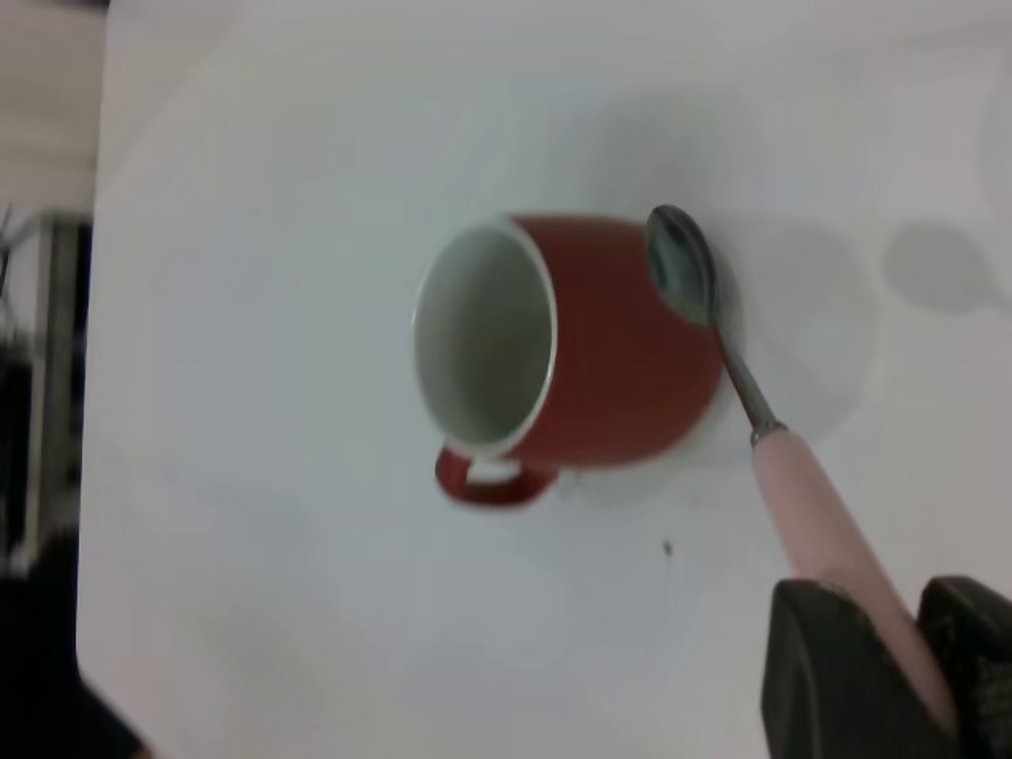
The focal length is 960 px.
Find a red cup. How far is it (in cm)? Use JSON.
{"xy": [557, 364], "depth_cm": 29.4}
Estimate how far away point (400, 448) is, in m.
0.507
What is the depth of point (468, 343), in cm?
35.6
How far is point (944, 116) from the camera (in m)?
0.295
